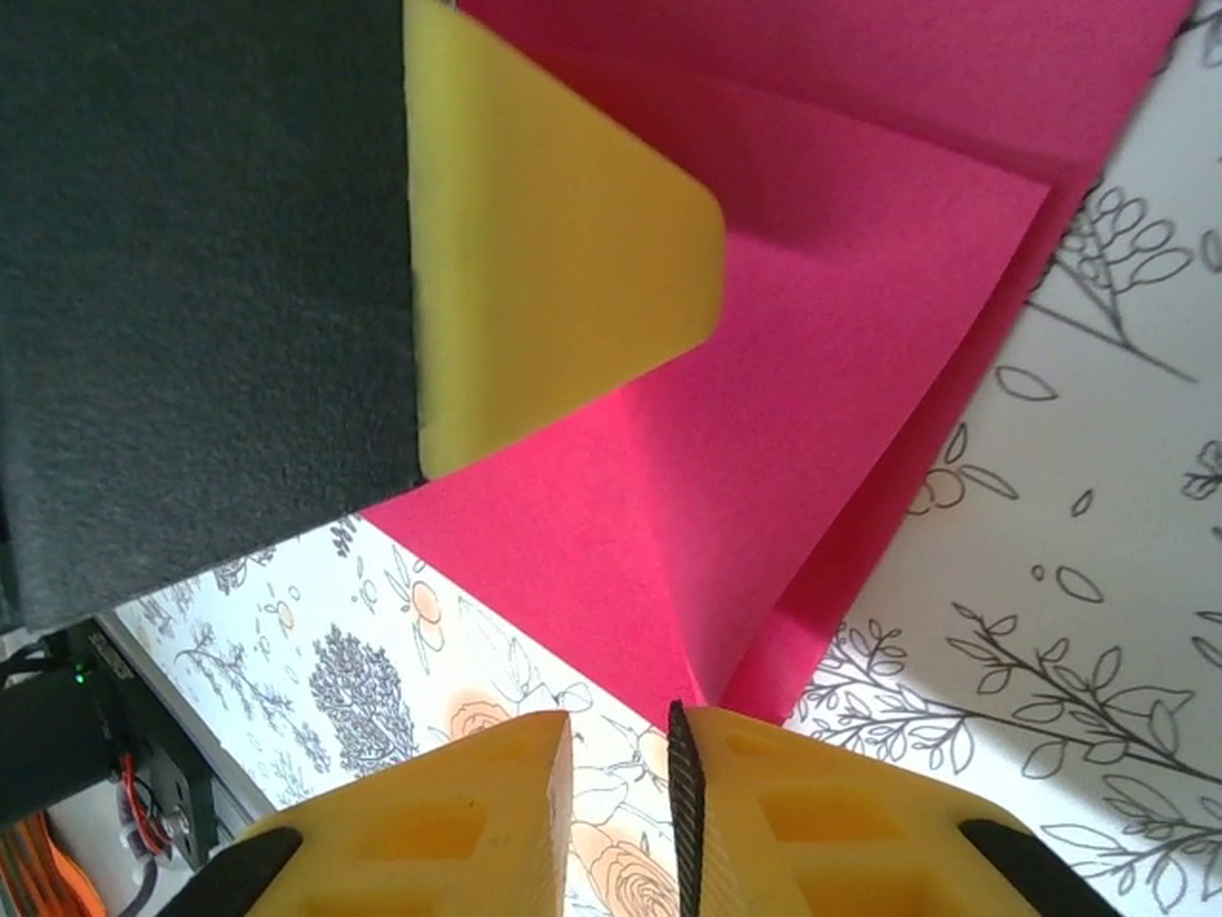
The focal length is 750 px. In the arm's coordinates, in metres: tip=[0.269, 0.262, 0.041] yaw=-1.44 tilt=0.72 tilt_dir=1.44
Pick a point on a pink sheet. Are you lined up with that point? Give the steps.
Pink sheet: at (638, 535)
Spot straight below the gripper: (747, 648)
Error right in the picture ≈ -0.021 m
Error up in the picture ≈ 0.014 m
Picture right, in the arm's axes = (cos(yaw), sin(yaw)) = (cos(-1.44), sin(-1.44)) = (0.130, -0.991)
Picture up, in the arm's axes = (-sin(yaw), cos(yaw)) = (0.991, 0.130)
Move = error right · picture right + error up · picture up = -0.021 · (0.130, -0.991) + 0.014 · (0.991, 0.130) = (0.011, 0.023) m
New position = tip + move = (0.269, 0.262) + (0.011, 0.023) = (0.280, 0.285) m
Length of the move = √(0.011² + 0.023²) = 0.025 m
Lined up (within 0.02 m)? 0.025 ≥ 0.02, so no
